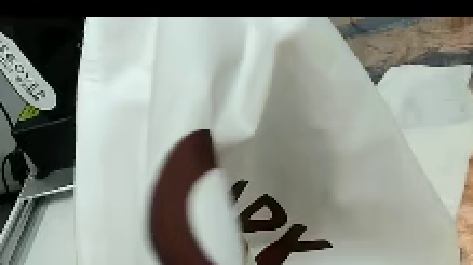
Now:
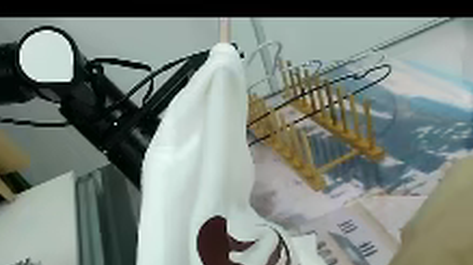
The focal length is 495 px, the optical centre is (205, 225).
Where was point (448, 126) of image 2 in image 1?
out of view
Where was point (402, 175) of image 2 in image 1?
out of view
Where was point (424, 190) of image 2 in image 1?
out of view
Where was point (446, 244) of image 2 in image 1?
out of view
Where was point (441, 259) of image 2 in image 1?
out of view
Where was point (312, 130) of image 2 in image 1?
out of view
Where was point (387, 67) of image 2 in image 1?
out of view
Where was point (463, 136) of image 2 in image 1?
out of view
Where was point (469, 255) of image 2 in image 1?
out of view
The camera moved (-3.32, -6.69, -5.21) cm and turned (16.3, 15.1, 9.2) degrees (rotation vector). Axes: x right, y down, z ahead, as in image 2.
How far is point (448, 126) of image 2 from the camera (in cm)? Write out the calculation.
Same point in image 1: out of view, so can't triangulate
Depth by eye ≈ 84.2 cm
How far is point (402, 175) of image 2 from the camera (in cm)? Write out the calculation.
Same point in image 1: out of view, so can't triangulate
Depth by eye ≈ 77.2 cm
